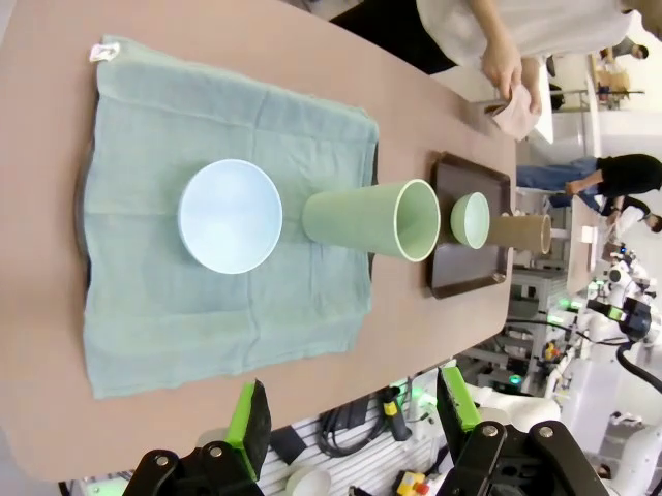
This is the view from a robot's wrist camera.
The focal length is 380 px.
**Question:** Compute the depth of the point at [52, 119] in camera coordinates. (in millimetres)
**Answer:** ~273 mm

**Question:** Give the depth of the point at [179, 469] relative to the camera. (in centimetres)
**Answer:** ~9 cm

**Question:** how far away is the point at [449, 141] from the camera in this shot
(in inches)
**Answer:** ~31 in

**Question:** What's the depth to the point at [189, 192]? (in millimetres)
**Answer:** ~359 mm

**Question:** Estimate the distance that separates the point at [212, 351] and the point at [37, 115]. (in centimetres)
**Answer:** ~32 cm

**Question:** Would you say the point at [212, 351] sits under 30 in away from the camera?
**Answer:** Yes

